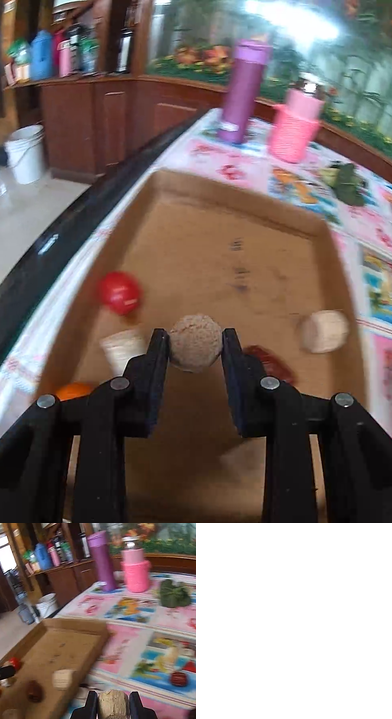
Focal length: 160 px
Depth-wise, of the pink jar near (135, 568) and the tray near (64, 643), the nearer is the tray.
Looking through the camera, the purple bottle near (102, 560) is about 51.0 cm away.
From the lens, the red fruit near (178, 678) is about 18.8 cm away.
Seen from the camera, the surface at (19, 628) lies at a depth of 238.1 cm.
